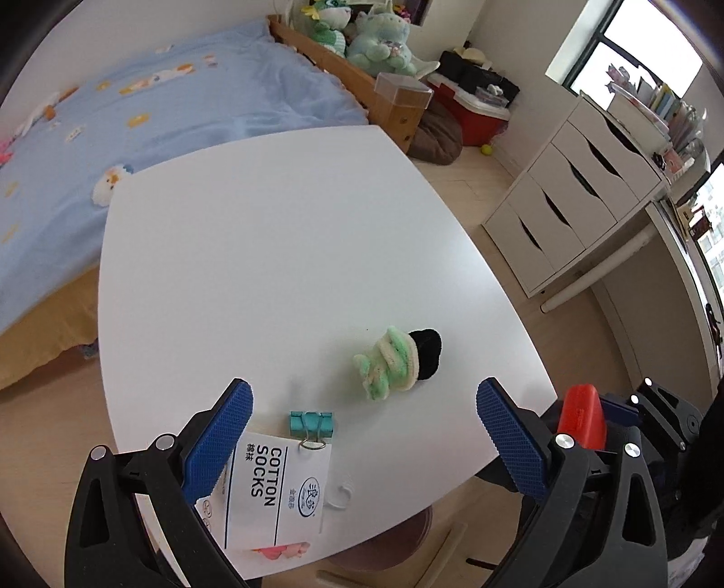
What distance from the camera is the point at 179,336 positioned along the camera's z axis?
159 millimetres

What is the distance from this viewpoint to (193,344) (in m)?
0.160

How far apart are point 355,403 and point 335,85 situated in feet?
1.703

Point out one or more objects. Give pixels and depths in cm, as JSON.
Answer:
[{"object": "red case", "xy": [582, 416], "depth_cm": 11.0}, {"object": "green scrunchie", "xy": [389, 362], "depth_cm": 15.6}, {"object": "black scrunchie", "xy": [428, 351], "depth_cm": 17.5}, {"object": "teal binder clip", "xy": [311, 423], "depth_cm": 15.0}]

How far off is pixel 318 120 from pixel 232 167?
18.4 cm

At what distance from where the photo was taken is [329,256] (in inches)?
8.37

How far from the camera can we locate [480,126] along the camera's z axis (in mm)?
1166

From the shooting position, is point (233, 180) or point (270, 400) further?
point (233, 180)

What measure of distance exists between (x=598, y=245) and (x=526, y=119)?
965mm

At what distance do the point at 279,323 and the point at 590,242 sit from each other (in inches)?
35.02

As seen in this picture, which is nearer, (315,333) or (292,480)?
(292,480)

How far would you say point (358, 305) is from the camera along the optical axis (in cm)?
20.1

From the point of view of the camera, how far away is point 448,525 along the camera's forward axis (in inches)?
21.17

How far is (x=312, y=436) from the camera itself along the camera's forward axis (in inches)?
5.73

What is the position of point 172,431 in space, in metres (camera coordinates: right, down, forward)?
(-0.123, 0.079, 0.133)

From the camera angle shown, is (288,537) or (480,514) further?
(480,514)

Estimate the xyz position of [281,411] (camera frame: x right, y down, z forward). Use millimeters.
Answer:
(-52, 65, 158)

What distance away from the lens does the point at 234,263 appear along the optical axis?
0.192 meters
